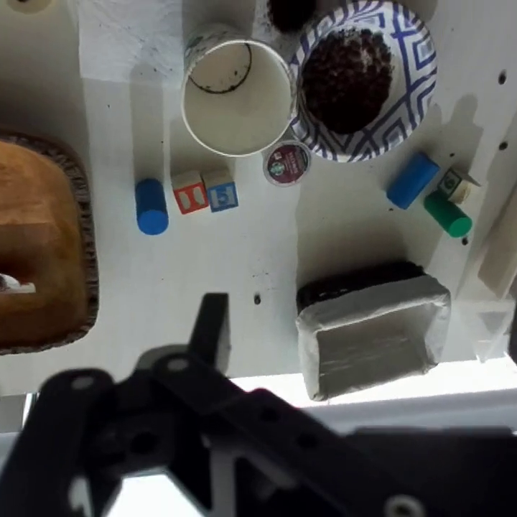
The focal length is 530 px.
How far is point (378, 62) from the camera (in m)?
0.509
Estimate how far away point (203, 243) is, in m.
0.598
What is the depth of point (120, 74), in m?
0.469
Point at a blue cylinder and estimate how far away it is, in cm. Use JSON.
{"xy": [148, 189], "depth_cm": 52.6}
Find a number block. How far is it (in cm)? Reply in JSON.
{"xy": [190, 192], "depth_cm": 52.4}
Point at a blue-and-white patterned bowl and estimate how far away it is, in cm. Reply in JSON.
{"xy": [413, 76], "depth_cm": 50.8}
